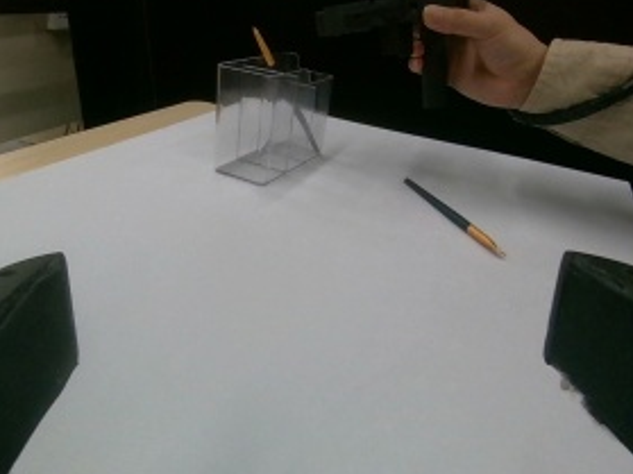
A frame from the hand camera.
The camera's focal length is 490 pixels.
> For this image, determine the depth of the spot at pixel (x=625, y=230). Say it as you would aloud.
Forty-seven centimetres.
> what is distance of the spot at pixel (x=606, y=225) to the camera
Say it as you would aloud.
Forty-eight centimetres.
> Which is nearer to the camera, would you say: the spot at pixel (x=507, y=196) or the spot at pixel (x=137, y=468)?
The spot at pixel (x=137, y=468).
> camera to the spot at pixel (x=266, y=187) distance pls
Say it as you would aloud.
Forty-six centimetres.
